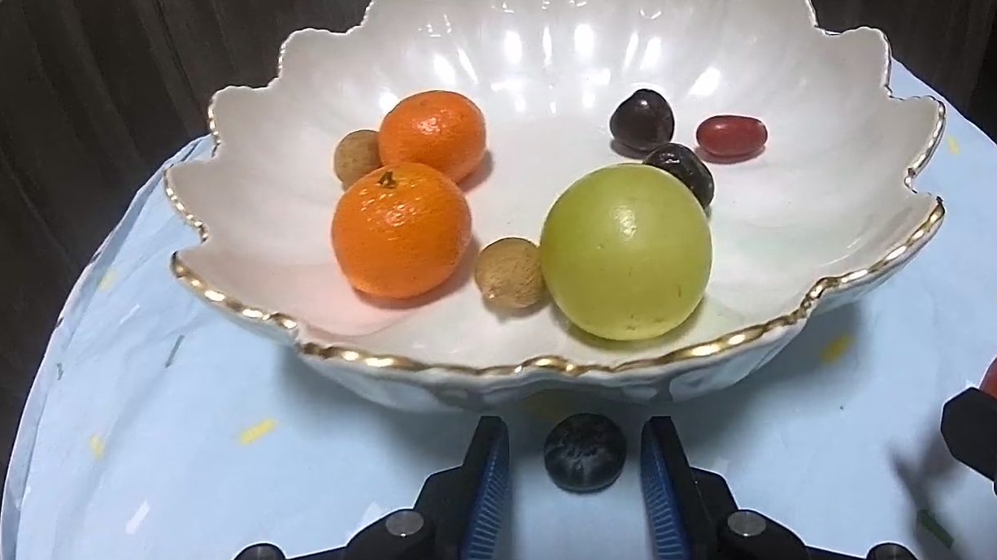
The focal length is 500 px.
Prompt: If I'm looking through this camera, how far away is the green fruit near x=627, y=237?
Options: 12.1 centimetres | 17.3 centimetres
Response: 12.1 centimetres

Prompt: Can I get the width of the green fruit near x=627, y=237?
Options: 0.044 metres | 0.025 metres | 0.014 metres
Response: 0.044 metres

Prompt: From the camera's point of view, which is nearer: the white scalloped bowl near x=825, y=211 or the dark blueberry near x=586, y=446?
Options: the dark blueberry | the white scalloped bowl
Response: the dark blueberry

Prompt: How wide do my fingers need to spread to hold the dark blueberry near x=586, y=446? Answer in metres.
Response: 0.021 metres

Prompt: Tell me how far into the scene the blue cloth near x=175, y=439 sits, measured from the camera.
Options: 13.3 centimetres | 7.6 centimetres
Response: 13.3 centimetres

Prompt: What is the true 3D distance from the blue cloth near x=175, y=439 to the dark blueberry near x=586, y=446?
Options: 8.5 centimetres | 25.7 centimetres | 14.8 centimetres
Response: 14.8 centimetres

